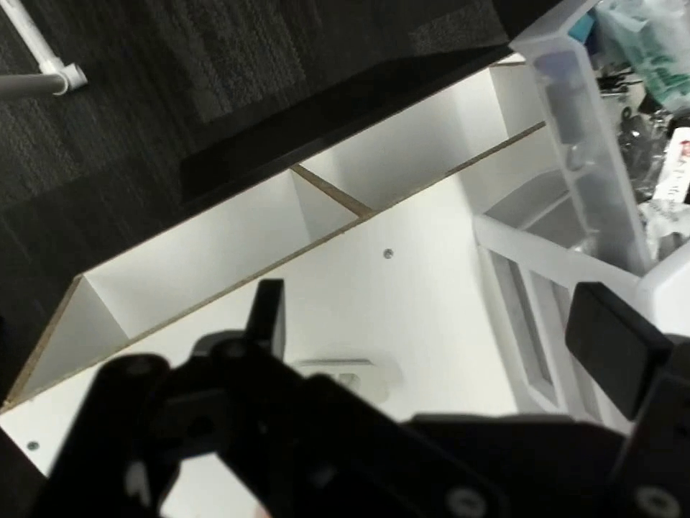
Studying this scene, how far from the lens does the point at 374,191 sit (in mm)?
696

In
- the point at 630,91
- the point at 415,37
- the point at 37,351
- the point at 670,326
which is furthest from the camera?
the point at 415,37

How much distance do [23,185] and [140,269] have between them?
55.7 cm

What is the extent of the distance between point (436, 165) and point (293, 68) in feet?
1.75

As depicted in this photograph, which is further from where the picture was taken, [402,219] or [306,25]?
[306,25]

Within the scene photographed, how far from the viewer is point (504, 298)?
442 millimetres

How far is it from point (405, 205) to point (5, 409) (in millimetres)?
322

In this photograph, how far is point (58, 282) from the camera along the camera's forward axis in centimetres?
109.7

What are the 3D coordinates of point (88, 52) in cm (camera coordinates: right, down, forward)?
(-48.7, -39.3, 99.0)

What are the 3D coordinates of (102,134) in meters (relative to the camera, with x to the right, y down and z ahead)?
(-0.483, -0.247, 1.038)

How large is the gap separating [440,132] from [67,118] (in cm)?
74.3

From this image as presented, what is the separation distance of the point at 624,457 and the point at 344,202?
38.9 cm

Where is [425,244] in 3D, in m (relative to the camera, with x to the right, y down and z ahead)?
(0.063, -0.011, 0.418)

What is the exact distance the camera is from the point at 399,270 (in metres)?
0.42

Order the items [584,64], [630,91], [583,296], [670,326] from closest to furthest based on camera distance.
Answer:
[583,296] → [584,64] → [670,326] → [630,91]

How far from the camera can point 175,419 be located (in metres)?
0.11

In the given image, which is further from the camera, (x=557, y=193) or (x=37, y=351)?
(x=37, y=351)

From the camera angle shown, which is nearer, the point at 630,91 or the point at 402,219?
the point at 630,91

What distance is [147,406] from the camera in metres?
0.09

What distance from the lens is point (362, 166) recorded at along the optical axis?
0.68m

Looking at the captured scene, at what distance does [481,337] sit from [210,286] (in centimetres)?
36.6

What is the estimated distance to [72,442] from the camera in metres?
0.09

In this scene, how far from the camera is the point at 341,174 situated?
0.68 m
